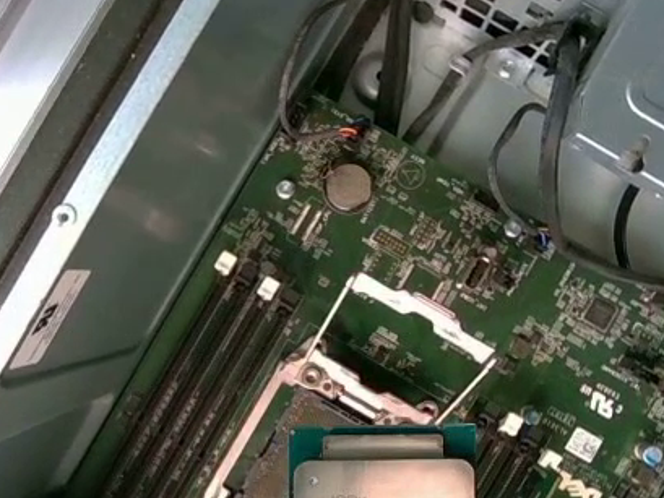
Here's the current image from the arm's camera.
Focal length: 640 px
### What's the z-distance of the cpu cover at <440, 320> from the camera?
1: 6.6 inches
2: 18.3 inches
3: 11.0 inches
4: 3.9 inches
3

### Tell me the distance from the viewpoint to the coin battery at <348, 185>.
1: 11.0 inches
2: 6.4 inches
1

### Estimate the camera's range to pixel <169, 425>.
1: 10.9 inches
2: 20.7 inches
1

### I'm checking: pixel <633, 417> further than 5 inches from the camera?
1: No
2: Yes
2

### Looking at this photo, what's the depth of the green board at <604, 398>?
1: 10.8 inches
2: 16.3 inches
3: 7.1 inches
1

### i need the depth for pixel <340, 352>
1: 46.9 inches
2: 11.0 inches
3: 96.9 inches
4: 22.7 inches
2

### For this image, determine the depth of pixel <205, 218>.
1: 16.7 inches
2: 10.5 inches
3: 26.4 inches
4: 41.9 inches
2

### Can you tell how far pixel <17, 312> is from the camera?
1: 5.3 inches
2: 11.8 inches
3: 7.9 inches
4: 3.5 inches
1

